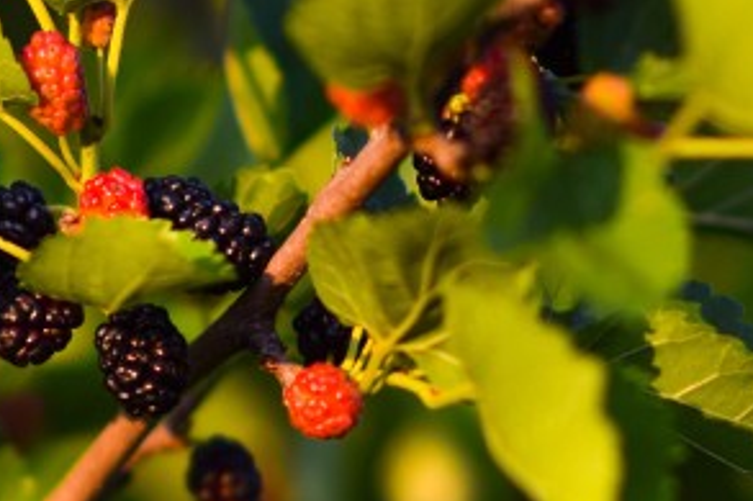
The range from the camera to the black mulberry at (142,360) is 40.3 centimeters.
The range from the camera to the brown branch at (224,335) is 41.5 centimeters.
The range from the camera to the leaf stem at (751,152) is 36.2 centimeters.
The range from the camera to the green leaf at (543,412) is 34.7 centimeters.
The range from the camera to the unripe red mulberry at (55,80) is 40.3 centimeters.
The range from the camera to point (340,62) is 36.5 centimeters.
